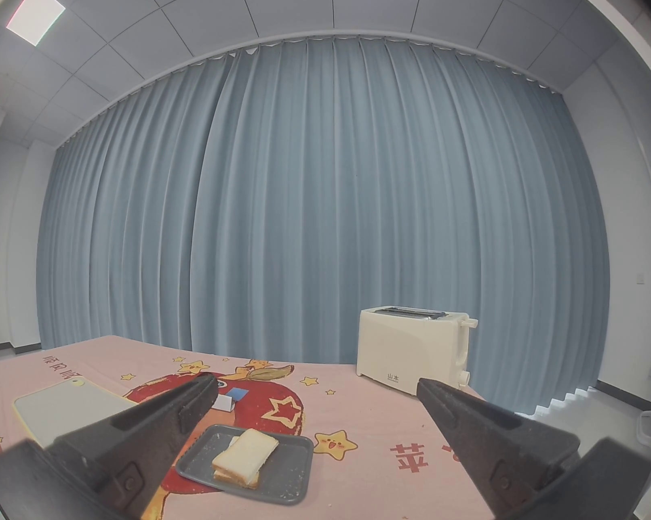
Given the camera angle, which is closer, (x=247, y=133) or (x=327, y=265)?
(x=327, y=265)

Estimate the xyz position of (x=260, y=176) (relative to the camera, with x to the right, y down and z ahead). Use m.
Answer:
(-0.354, -0.464, 1.094)

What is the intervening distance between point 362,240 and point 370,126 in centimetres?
66.9

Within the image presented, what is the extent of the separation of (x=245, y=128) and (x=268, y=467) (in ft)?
4.866

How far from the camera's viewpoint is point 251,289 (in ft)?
3.475

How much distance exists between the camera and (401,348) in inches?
14.55

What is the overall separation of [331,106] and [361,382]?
4.563 feet

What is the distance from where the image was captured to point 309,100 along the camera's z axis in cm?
112.6

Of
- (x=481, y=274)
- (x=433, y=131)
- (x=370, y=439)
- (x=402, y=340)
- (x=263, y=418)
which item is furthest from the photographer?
(x=433, y=131)

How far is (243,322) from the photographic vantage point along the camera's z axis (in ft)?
3.474

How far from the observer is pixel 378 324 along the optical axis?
42.2cm

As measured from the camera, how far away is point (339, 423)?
0.889ft

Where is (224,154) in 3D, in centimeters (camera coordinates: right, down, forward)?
(-61.0, -65.3, 113.9)

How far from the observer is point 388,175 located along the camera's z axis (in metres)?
1.053

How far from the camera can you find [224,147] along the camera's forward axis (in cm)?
114.1

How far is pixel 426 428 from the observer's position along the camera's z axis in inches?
9.49

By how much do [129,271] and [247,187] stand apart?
1.048 m

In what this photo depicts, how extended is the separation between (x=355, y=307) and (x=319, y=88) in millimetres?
1355

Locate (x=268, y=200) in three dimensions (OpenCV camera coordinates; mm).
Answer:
(-302, -319, 1080)

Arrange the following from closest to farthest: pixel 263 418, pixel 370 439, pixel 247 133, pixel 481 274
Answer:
pixel 370 439, pixel 263 418, pixel 481 274, pixel 247 133

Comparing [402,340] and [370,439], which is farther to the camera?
[402,340]

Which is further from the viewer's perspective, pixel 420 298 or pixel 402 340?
pixel 420 298

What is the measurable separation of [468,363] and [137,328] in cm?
213.1
